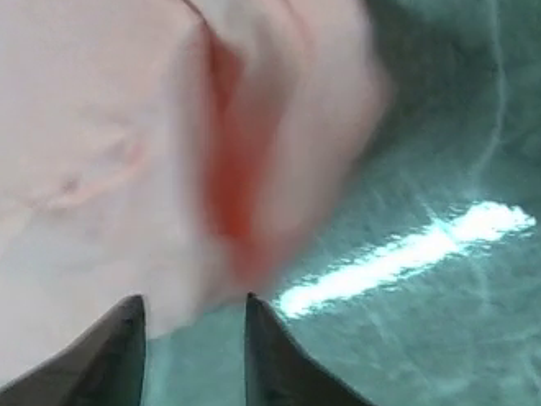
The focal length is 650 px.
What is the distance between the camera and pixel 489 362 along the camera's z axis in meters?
0.198

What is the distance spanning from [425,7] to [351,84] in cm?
2.7

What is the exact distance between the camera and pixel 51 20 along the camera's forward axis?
0.767 ft

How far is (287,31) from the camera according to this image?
0.190 metres

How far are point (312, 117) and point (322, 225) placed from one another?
0.037m

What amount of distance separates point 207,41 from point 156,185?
5.6 cm

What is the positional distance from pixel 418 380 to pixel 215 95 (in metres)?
0.113

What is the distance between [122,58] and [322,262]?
0.325ft

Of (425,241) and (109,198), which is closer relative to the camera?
(425,241)

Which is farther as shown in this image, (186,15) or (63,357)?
(186,15)

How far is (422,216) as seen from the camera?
19.2cm

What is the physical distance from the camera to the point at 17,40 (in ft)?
0.804

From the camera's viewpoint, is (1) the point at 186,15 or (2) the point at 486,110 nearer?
(2) the point at 486,110

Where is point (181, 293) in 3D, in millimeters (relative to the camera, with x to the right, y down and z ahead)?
(-34, 35, 243)

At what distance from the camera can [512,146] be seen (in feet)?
0.569

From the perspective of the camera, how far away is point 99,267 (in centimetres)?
26.9

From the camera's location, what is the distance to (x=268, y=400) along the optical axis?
88 millimetres

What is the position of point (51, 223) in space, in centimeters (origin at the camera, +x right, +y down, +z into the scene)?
(-9.5, 0.9, 27.4)

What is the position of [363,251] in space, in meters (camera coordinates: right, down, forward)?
(0.029, 0.015, 0.205)

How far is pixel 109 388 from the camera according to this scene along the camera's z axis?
94mm

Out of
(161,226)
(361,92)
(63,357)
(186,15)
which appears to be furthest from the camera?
(161,226)

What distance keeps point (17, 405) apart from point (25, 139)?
20.2 cm

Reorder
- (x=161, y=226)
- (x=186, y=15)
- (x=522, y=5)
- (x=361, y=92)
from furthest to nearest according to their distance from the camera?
(x=161, y=226) > (x=186, y=15) > (x=361, y=92) > (x=522, y=5)
